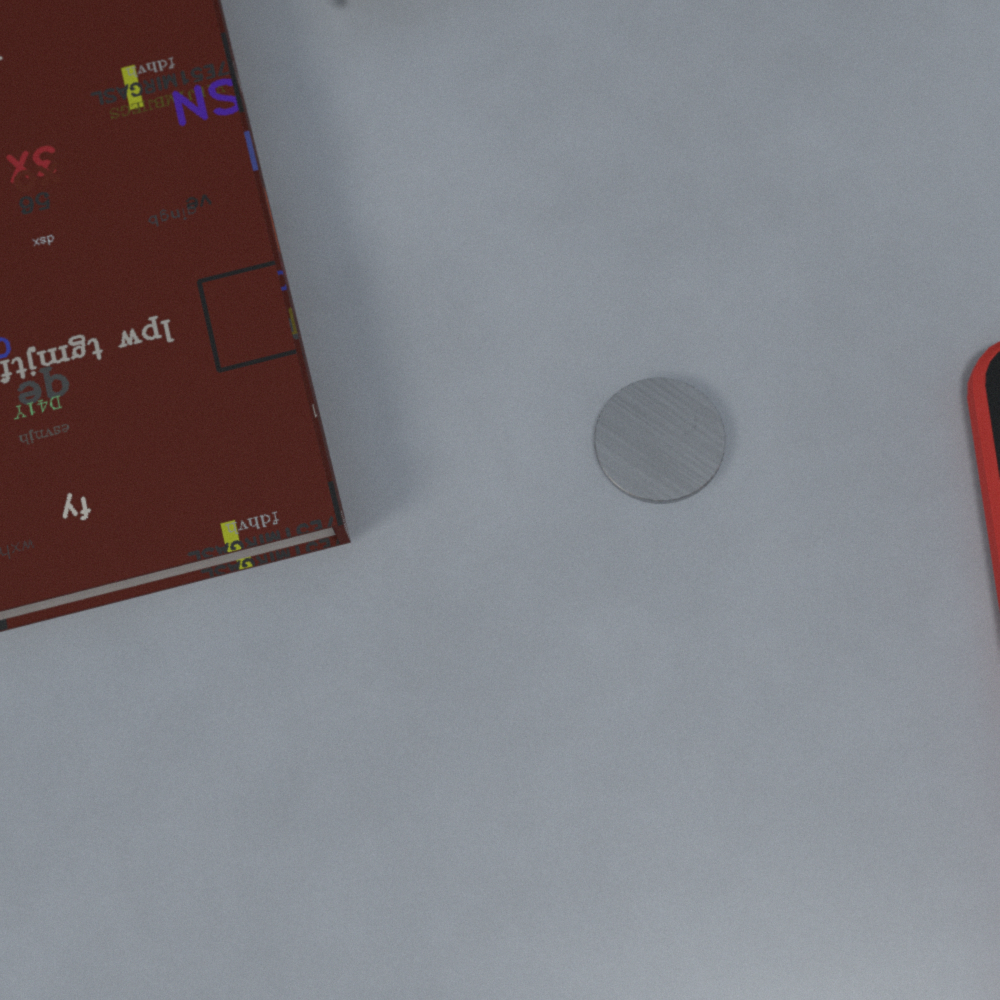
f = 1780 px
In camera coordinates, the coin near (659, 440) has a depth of 34 cm.
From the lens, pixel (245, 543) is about 33 cm away.
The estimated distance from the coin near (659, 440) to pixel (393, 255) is 7 cm.
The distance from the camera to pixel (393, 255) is 36 cm.
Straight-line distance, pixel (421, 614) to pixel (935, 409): 11 cm.
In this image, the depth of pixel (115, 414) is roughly 34 cm.
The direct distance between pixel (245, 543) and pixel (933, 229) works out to 15 cm.
